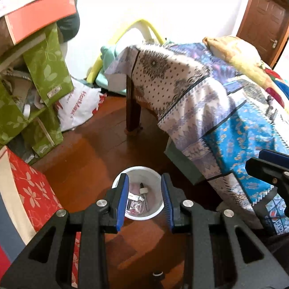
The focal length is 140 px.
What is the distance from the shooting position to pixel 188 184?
2.125ft

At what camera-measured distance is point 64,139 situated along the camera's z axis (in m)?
0.706

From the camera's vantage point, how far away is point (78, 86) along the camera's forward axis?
0.627 meters

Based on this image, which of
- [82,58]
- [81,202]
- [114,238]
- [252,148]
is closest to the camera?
[252,148]

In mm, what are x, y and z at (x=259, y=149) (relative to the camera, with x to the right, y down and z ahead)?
(302, 14, 263)

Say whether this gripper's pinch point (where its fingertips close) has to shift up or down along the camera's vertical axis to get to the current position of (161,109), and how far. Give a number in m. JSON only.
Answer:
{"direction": "up", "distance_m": 0.133}

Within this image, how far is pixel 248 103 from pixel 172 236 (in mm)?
612

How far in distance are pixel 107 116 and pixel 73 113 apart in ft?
0.725

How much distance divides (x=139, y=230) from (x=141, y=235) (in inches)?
1.01

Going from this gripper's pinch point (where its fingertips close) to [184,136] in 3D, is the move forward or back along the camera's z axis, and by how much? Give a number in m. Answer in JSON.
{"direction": "forward", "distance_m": 0.213}

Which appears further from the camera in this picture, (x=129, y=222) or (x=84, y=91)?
(x=84, y=91)

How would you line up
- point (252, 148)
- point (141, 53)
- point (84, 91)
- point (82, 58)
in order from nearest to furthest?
1. point (252, 148)
2. point (141, 53)
3. point (84, 91)
4. point (82, 58)

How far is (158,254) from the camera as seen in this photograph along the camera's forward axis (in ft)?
1.531

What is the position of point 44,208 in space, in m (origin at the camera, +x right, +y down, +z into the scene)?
(-0.345, 0.220, 0.337)

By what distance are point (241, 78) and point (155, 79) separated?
1.206 feet

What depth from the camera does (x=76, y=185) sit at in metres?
0.590

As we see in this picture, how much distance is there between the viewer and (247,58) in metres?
0.460

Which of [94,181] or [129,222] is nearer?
[129,222]

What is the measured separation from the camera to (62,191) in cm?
56.2

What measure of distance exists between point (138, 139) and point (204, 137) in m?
0.477

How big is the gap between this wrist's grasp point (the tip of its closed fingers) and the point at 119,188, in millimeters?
38

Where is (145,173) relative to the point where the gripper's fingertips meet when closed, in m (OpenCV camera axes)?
(0.003, 0.073, 0.361)

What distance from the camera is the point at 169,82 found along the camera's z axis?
337 mm

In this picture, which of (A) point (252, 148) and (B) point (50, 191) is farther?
(B) point (50, 191)

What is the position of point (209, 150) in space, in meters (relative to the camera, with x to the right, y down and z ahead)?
(0.168, 0.016, 0.323)

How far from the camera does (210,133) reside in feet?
0.996

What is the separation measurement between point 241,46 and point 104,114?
0.977m
